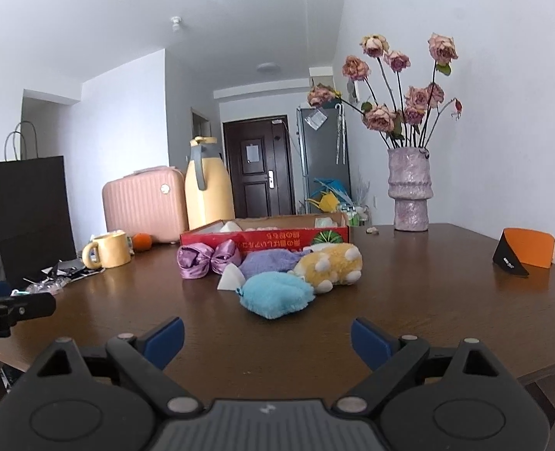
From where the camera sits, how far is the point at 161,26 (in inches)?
87.25

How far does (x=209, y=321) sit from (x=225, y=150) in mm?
4943

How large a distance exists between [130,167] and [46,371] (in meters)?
3.363

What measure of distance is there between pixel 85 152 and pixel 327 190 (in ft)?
9.746

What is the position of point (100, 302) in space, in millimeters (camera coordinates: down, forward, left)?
(117, 386, 284)

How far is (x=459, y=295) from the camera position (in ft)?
1.020

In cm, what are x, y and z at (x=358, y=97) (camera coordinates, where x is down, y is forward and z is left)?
(-107.8, 216.7, -67.1)

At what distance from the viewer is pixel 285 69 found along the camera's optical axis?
12.650 ft

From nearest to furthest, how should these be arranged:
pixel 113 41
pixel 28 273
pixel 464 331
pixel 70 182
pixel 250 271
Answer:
pixel 464 331
pixel 250 271
pixel 28 273
pixel 113 41
pixel 70 182

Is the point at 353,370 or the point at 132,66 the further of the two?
the point at 132,66

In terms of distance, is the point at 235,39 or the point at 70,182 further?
the point at 70,182

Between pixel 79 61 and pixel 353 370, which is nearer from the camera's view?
pixel 353 370

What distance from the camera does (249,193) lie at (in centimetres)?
503.8

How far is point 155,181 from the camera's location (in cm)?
81.0

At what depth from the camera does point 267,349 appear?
248mm

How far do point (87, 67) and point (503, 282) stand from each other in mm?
3996

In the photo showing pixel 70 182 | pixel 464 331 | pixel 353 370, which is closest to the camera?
pixel 353 370

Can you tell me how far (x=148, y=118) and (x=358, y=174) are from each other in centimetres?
231.8

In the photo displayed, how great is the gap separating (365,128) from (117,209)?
6.371ft

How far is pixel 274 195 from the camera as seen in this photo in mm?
4999

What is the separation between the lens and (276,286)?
0.320m

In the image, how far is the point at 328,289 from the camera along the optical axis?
362 mm

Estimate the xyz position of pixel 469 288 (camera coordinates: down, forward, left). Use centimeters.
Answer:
(8.0, 32.6, -26.5)
